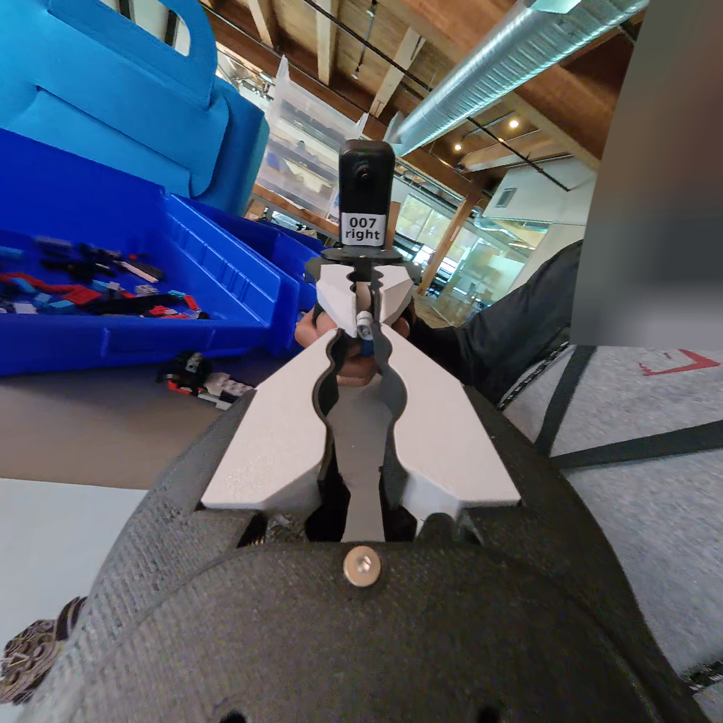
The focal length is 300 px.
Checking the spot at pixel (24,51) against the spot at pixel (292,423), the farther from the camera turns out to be the spot at pixel (24,51).
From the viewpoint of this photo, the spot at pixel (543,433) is 294 mm away.
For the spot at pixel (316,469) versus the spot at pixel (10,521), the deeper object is the spot at pixel (10,521).
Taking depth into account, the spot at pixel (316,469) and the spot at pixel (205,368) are 229 mm apart.
